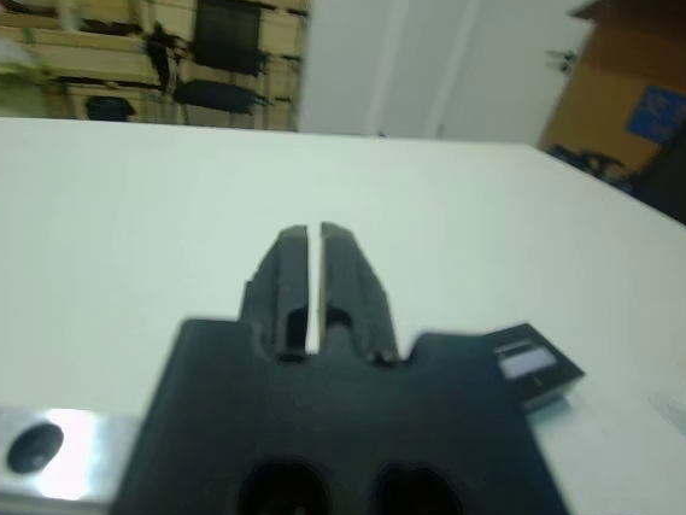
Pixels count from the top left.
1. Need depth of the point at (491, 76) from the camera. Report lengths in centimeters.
250cm
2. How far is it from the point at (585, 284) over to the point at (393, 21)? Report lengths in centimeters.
265cm
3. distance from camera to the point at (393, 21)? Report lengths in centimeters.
252cm
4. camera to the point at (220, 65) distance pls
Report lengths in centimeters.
213cm
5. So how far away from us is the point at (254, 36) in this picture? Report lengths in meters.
2.12m
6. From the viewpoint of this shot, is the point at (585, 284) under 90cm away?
yes
